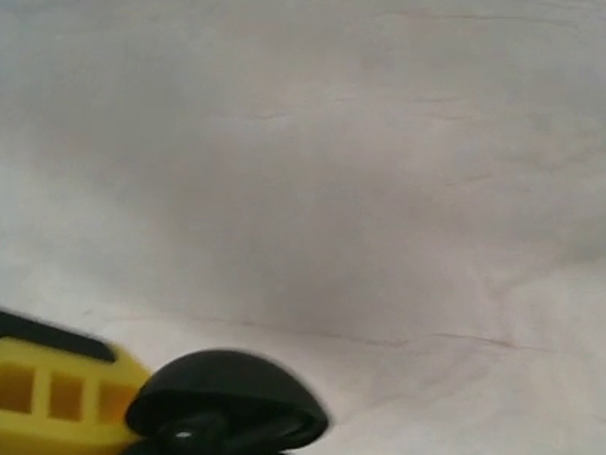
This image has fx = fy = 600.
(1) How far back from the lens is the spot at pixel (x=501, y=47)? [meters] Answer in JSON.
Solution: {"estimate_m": 0.209}
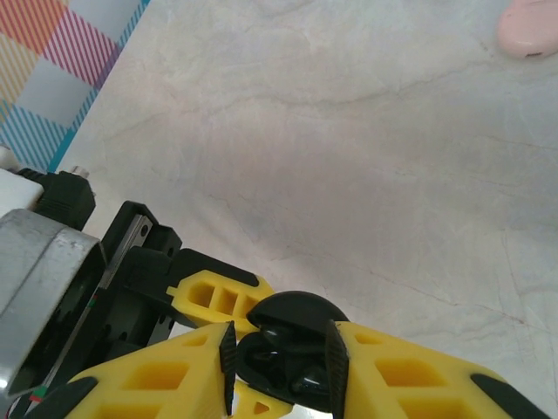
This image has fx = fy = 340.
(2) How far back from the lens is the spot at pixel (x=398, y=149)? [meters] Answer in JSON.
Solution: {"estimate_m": 0.275}
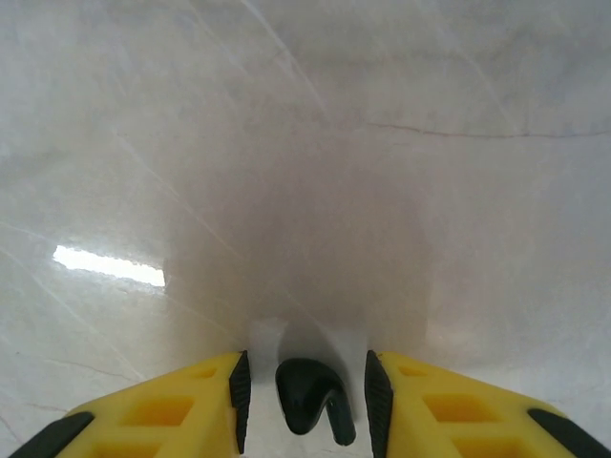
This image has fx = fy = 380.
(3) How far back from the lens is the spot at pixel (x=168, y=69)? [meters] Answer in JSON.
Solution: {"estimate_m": 0.067}
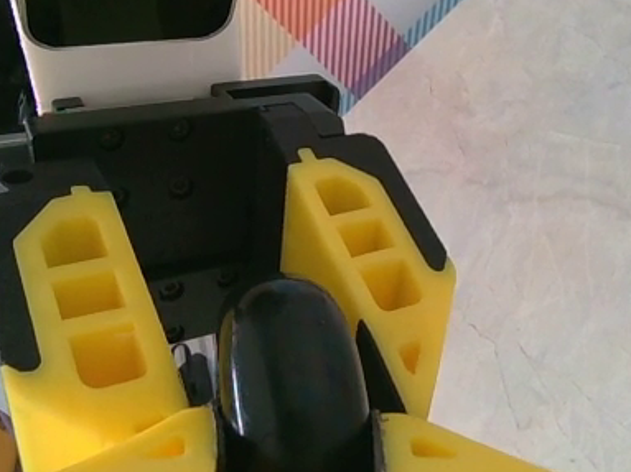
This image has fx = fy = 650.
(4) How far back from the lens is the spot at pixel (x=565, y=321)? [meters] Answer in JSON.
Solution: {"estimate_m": 0.410}
